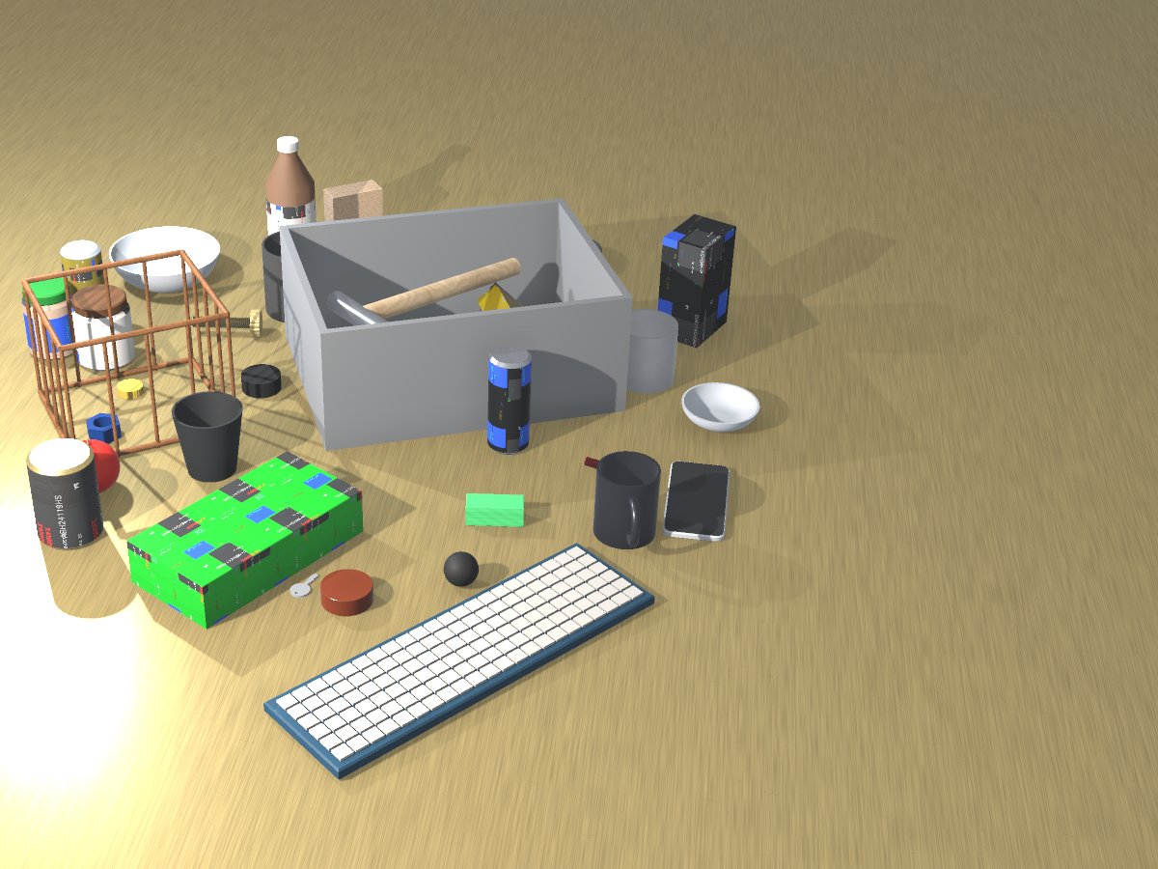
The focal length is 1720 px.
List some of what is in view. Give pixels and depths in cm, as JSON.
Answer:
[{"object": "mug", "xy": [651, 351], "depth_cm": 228.2}, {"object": "block", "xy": [494, 510], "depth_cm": 203.5}]

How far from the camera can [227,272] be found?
2552 millimetres

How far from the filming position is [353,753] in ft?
5.565

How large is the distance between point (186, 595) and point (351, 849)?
393mm

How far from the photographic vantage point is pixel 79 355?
2298 mm

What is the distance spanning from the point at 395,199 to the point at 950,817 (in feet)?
4.903

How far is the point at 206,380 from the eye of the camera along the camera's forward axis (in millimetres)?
2279

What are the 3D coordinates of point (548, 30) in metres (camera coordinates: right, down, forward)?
(-0.062, -0.817, 3.475)

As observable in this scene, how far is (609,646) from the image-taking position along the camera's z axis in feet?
6.145

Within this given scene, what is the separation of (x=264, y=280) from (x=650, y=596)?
32.53 inches

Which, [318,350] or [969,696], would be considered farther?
[318,350]

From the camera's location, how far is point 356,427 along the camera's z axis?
2.162 metres

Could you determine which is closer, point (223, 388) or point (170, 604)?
point (170, 604)

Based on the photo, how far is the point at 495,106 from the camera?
3130 millimetres

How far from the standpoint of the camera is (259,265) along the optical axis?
2577 millimetres

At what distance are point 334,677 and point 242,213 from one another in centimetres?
114.4

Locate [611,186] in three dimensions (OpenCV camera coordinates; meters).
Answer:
(0.054, -0.413, 2.863)

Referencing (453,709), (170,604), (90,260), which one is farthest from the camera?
(90,260)
